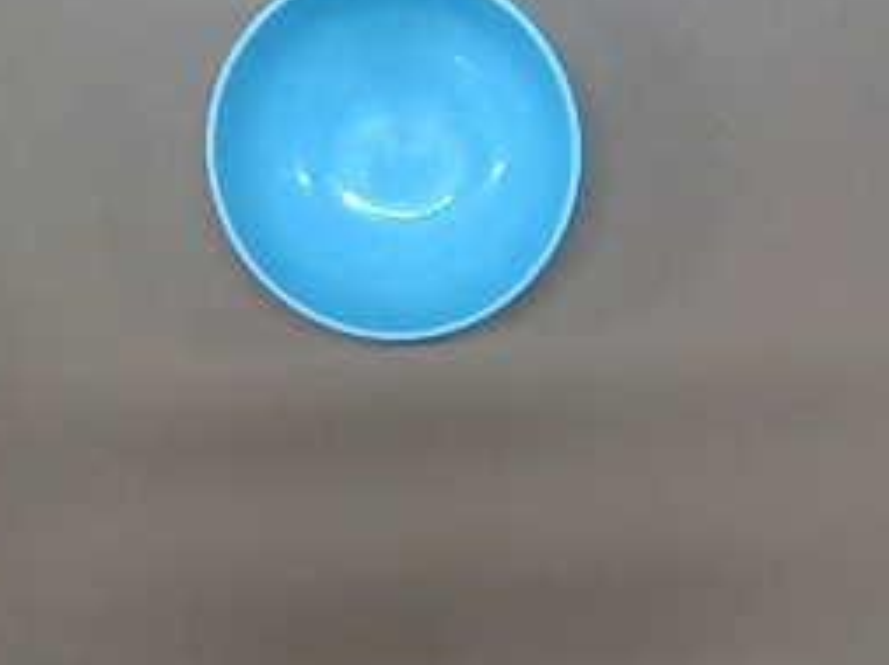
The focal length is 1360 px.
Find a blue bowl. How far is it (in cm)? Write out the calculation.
Location: (397, 148)
Opposite edges: (204, 150), (582, 150)
Size in pixels = 582 - 204 = 378 px
Physical size ≈ 13.8 cm
Distance = focal length * physical size / size in pixels = 1360 * 13.8 / 378 = 49.7 cm
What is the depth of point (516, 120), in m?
0.514
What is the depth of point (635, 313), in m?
0.557
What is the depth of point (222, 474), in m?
0.575
